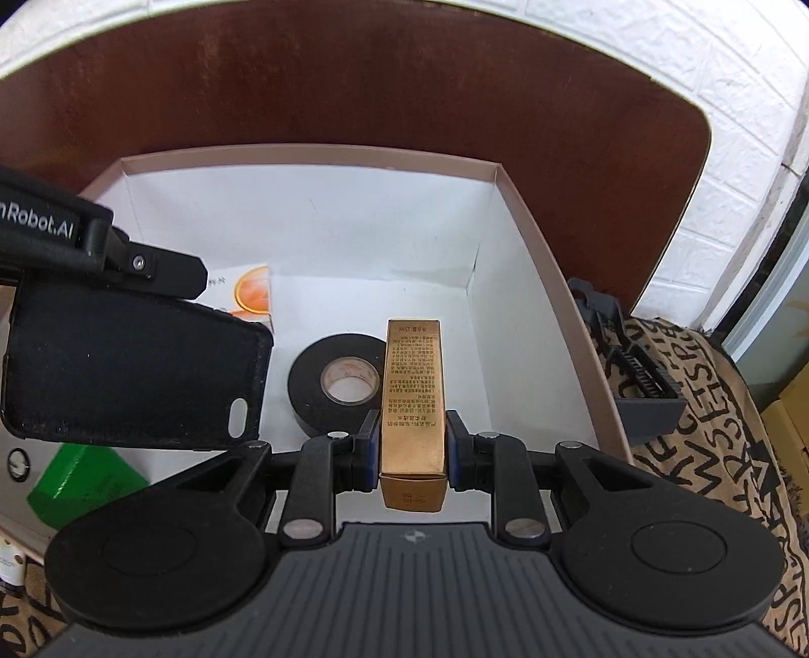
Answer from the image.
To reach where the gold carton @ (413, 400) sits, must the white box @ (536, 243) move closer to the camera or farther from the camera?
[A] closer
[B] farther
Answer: [A]
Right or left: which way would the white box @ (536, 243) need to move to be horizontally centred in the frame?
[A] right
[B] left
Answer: [B]
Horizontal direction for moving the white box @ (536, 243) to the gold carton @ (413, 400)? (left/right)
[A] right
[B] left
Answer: [B]
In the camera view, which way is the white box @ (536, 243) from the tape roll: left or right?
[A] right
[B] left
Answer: [A]
